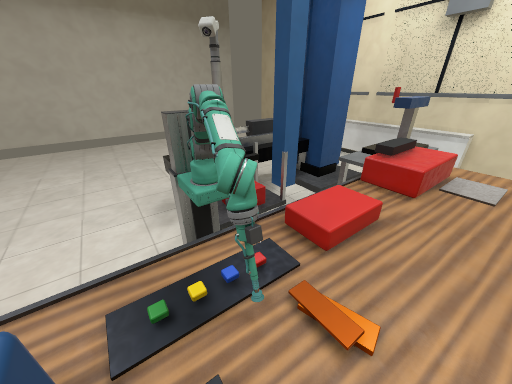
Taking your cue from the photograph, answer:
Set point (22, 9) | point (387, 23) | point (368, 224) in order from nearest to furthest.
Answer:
1. point (368, 224)
2. point (387, 23)
3. point (22, 9)

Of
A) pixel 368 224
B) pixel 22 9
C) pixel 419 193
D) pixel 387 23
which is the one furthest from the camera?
pixel 22 9

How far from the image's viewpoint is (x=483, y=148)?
3215 mm

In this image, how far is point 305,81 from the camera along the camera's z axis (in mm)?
3201

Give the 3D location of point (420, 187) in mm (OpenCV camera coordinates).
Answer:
(814, -22, 1066)

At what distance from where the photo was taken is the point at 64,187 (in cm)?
340.7

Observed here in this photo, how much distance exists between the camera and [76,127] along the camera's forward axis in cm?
622.9

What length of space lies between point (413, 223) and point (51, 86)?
8206 mm

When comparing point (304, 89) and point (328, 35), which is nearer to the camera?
point (328, 35)

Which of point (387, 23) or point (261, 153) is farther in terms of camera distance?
point (387, 23)

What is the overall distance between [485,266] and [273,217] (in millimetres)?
713

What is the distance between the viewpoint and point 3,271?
1855 mm

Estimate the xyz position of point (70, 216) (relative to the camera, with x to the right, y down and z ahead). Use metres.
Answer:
(-2.274, 0.300, 2.639)

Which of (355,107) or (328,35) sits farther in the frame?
(355,107)

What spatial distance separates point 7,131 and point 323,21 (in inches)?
304.18

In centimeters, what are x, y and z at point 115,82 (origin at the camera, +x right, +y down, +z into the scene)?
(-416.0, -324.2, 637.4)

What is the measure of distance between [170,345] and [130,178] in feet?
12.615

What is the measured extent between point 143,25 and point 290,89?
21.459 feet

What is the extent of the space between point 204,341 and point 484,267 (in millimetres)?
864

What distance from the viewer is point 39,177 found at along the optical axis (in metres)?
3.795

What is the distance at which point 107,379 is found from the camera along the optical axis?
16.74 inches

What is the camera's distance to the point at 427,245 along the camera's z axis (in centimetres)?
77.4

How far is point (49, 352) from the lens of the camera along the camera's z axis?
18.48 inches
